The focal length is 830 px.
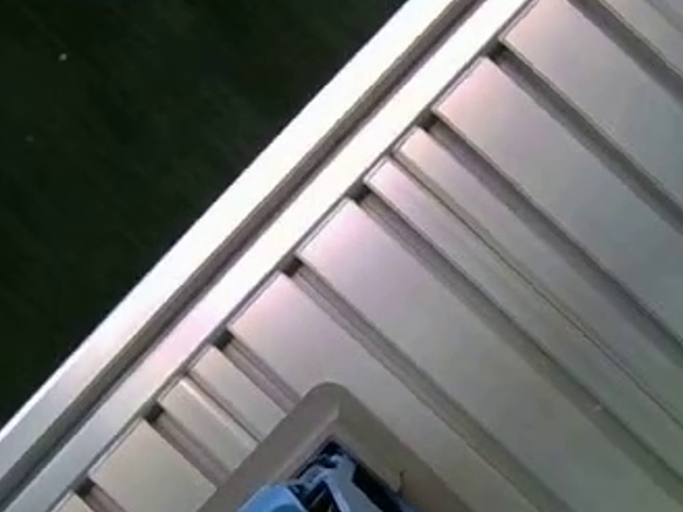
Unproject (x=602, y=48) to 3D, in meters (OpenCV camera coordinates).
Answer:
(0.106, -0.083, 0.339)

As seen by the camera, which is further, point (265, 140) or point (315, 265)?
point (265, 140)

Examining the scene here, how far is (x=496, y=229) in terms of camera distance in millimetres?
330

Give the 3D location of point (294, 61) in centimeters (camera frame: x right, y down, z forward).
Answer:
(-6.3, -27.1, 121.2)

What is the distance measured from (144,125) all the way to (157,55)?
0.341ft

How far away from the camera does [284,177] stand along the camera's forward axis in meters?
0.335

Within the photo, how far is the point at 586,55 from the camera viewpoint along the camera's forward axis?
13.33 inches

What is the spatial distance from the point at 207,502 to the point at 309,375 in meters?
0.063

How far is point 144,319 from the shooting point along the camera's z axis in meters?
0.330

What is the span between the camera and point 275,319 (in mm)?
329

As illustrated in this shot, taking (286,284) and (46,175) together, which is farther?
(46,175)

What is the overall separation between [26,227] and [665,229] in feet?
3.409

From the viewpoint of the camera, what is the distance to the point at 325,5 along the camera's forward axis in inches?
48.21

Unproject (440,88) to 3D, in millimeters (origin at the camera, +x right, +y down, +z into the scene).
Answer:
(40, -66, 339)

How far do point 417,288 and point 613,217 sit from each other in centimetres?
8.4

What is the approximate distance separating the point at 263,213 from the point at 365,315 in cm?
5.8

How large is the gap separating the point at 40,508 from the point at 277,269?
0.435ft

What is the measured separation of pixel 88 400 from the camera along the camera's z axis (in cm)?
33.2

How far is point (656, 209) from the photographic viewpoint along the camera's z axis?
1.076 ft

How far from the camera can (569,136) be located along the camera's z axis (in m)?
0.334
